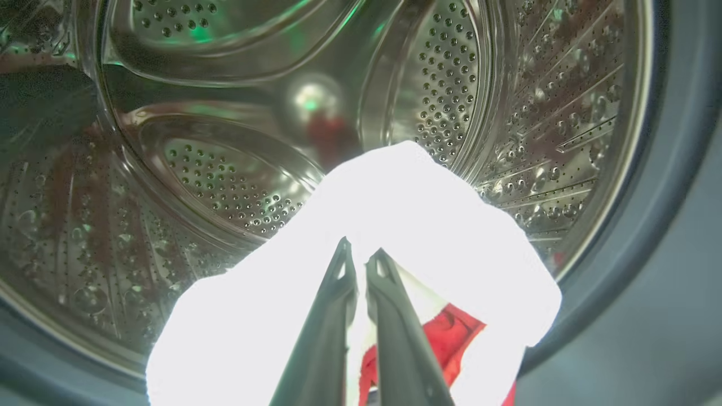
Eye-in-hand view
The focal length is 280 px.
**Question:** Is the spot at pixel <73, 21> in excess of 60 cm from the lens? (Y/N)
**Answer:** N

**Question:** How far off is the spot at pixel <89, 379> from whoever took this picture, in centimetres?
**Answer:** About 15.7 cm.

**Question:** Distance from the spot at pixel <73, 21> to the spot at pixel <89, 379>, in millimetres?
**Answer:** About 314 mm apart.

